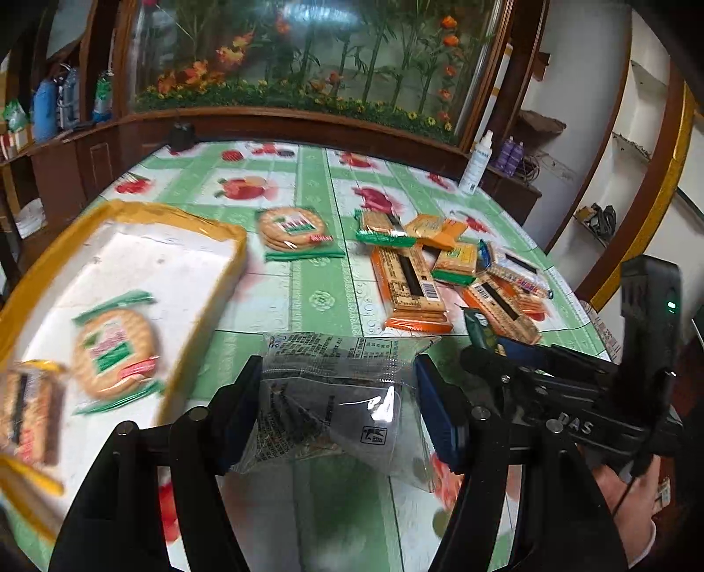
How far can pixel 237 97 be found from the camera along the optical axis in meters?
0.927

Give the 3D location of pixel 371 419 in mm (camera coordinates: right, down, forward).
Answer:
(13, 53, 99)

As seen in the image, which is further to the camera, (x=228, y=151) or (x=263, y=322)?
(x=228, y=151)

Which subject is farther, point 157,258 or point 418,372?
point 157,258

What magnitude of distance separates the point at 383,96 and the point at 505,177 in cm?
76.7

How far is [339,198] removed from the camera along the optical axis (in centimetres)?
39.2

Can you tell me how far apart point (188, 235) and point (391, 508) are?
11.11 inches

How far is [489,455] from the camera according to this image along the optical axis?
0.175 ft

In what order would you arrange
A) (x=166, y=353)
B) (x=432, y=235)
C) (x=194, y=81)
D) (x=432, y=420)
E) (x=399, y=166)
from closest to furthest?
(x=432, y=420) < (x=166, y=353) < (x=432, y=235) < (x=399, y=166) < (x=194, y=81)

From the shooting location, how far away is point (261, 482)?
12.5 cm

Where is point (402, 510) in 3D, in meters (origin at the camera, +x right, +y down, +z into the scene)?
(0.041, 0.139, 0.125)

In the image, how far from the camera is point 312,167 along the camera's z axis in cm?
46.2

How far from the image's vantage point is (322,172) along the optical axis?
1.494ft

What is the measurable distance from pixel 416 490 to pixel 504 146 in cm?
159.9

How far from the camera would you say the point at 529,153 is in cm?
121.0

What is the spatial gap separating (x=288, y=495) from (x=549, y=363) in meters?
0.206

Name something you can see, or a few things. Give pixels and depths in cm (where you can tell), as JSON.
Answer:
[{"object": "table", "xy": [317, 273], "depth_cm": 26.3}, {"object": "round cracker pack", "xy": [115, 352], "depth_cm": 13.5}, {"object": "clear printed snack packet", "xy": [325, 397]}]

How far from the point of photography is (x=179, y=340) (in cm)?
17.5
